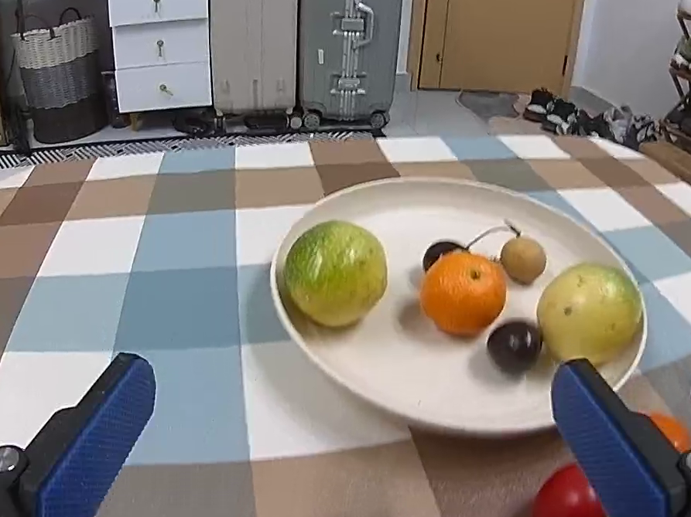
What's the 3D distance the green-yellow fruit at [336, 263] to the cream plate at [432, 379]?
0.069 metres
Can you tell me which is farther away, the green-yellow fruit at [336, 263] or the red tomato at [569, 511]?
The green-yellow fruit
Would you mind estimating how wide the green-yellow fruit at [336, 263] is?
0.047 metres
